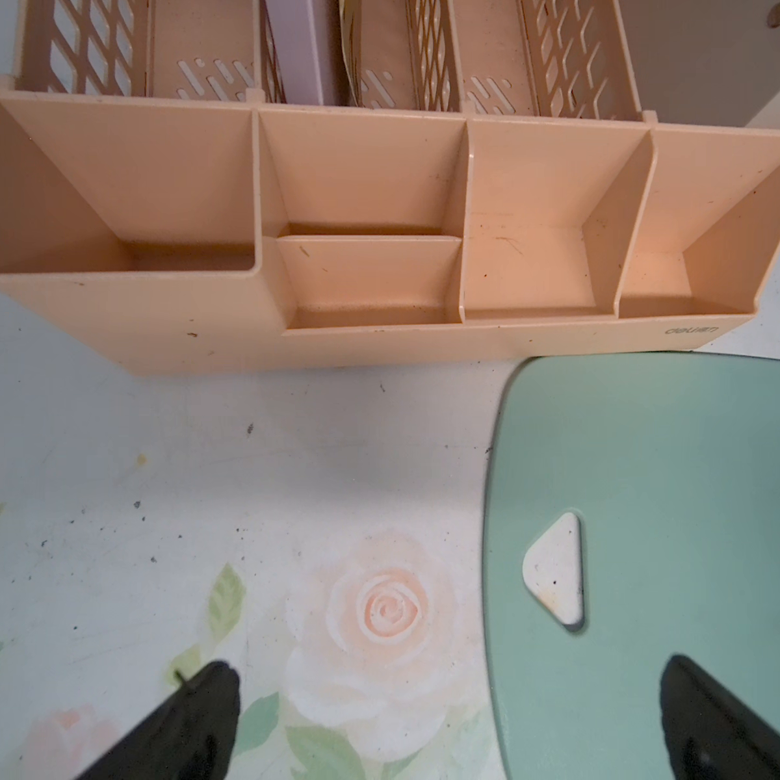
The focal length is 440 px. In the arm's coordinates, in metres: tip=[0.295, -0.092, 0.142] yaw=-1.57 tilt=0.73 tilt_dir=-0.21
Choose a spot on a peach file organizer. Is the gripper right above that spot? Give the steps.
Peach file organizer: pixel (188, 323)
Spot straight below the gripper: (405, 575)
Error right in the image ≈ -0.092 m
Error up in the image ≈ 0.097 m
Image right, in the arm's axes = (cos(yaw), sin(yaw)) = (cos(-1.57), sin(-1.57)) = (0.001, -1.000)
Image up, in the arm's axes = (-sin(yaw), cos(yaw)) = (1.000, 0.001)
Move = error right × image right + error up × image up = -0.092 × (0.001, -1.000) + 0.097 × (1.000, 0.001) = (0.097, 0.092) m
New position = tip + move = (0.295, -0.092) + (0.097, 0.092) = (0.392, 0.000) m
Length of the move = √(0.097² + 0.092²) = 0.134 m
Lined up (within 0.02 m)? 0.134 ≥ 0.02, so no
